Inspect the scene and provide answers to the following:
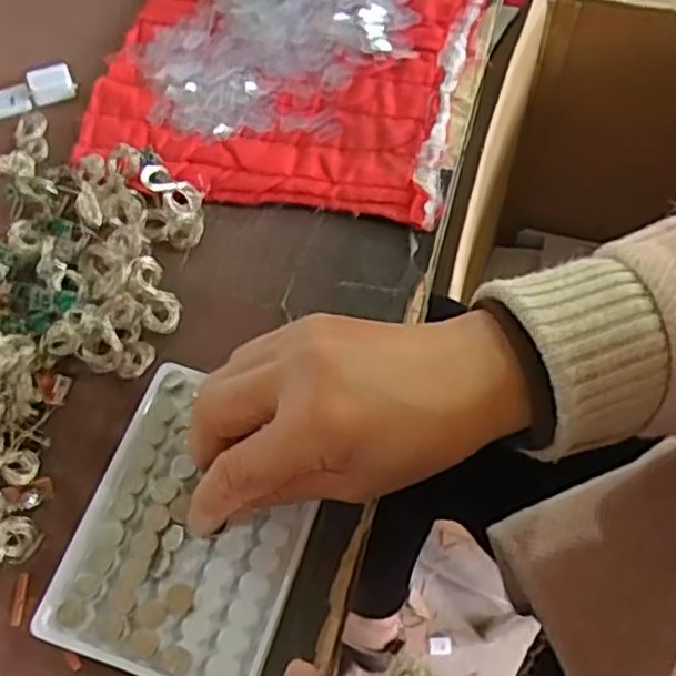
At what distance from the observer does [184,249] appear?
16.45 inches

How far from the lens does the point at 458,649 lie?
97.7cm

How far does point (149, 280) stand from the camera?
0.389m

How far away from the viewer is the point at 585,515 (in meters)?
0.408

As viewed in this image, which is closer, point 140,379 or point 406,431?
point 406,431

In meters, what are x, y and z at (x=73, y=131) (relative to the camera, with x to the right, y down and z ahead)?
(-0.158, -0.124, 0.462)

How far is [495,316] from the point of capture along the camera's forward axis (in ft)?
1.024

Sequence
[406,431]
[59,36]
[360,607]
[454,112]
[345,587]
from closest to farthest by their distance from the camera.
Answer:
[406,431]
[345,587]
[454,112]
[59,36]
[360,607]

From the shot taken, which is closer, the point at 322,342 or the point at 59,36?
the point at 322,342

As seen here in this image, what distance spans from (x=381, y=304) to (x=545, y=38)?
0.614 m

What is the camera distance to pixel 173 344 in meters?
0.391

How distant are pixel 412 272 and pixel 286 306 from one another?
0.069 meters

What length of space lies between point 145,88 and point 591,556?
0.375 metres

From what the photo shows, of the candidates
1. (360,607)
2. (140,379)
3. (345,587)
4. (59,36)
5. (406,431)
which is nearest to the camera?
(406,431)

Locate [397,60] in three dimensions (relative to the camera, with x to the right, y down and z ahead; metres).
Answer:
(0.037, -0.171, 0.477)

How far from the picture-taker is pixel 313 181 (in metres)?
0.433

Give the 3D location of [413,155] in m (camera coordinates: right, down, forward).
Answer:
(0.043, -0.104, 0.441)

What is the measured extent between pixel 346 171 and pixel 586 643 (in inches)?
10.99

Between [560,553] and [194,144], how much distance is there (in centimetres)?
30.4

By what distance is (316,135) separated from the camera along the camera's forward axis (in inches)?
17.90

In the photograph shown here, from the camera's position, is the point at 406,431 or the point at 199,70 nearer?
the point at 406,431

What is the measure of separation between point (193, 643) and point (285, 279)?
0.188m

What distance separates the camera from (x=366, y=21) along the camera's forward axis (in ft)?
1.584
